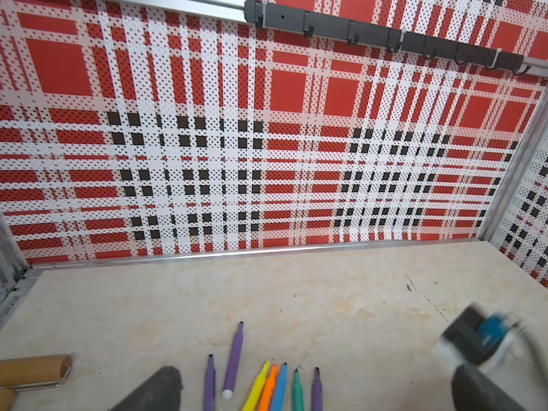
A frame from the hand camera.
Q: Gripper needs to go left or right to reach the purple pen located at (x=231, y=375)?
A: Left.
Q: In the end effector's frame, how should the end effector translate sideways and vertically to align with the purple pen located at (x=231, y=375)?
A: Left 12.3 cm, down 28.6 cm.
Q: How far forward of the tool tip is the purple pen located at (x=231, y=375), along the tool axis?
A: 21.1 cm.
